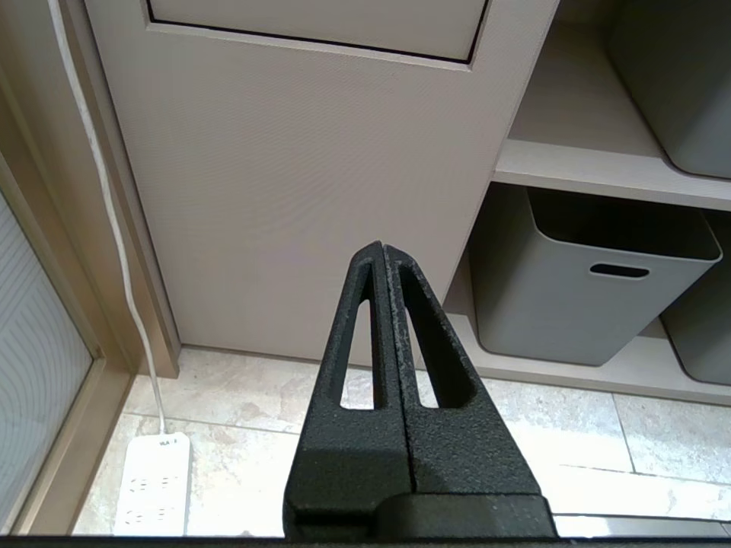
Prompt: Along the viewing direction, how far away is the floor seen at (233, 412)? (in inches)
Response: 30.6 in

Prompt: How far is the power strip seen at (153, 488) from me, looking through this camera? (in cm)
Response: 65.5 cm

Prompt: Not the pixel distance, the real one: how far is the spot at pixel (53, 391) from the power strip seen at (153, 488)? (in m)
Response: 0.186 m

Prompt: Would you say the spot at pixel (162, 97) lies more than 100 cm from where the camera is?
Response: no

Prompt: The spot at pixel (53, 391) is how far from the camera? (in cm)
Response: 60.0 cm

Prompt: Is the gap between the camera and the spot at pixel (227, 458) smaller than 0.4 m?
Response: no

